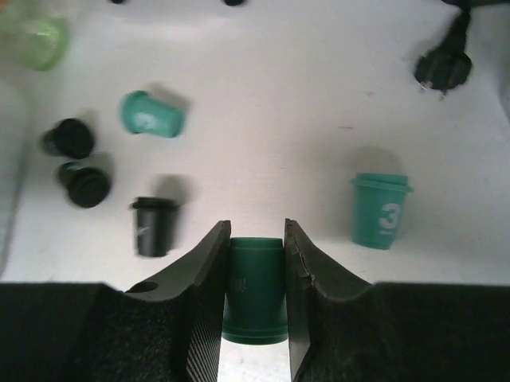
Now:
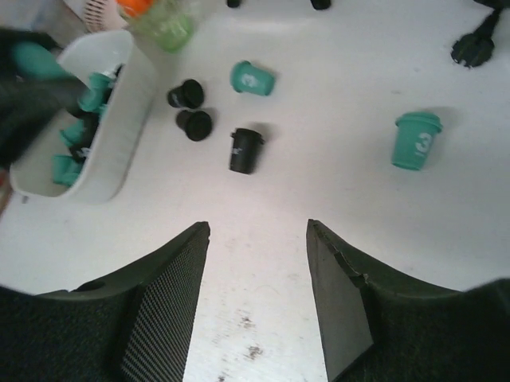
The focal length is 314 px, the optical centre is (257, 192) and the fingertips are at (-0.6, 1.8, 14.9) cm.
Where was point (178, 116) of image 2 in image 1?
[60, 171]
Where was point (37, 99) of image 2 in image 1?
out of view
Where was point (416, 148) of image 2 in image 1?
[381, 225]
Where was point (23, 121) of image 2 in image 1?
out of view
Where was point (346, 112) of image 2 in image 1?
[283, 158]
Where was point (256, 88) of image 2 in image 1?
[158, 130]
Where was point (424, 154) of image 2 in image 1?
[392, 231]
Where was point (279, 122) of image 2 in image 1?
[196, 173]
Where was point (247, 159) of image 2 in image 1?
[158, 238]
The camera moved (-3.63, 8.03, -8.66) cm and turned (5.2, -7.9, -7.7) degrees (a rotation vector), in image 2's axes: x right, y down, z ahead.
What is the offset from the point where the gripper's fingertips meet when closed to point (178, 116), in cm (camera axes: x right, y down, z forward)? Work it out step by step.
Match in image 1: (60, 171)
Lens distortion: small
Corrected for the turn = (60, 171) rotated by (-5.2, 7.9, 7.7) degrees = (119, 179)
Disparity in y = 179 - 116 = 63 px
Pixels from centre = 179 - 192 = -13 px
Depth = (focal length * move down - pixels from centre * move ahead) / disparity = (314 * 8.03 - (-13) * (-8.66)) / 63 = (2521.42 - 112.58) / 63 = 2408.84 / 63 = 38.2 cm
Right of the camera = (x - centre x) * depth / focal length = (178 - 257) * 38.2 / 314 = -9.6 cm
Down from the camera = (y - centre y) * depth / focal length = (116 - 192) * 38.2 / 314 = -9.2 cm
Offset = (right, down, depth) - fingertips = (-9.6, -9.2, 38.2) - (-0.6, 1.8, 14.9) = (-9.0, -11.0, 23.3) cm
Would closing now pinch that exact spot? no
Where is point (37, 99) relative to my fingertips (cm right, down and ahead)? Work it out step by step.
Match in image 1: out of view, so can't triangulate
Depth by eye: about 19.5 cm
Right of the camera: about -13.8 cm
Down from the camera: about -5.9 cm
Offset = (right, down, depth) - fingertips = (-13.8, -5.9, 19.5) - (-0.6, 1.8, 14.9) = (-13.2, -7.7, 4.6) cm
Would closing now pinch that exact spot? no
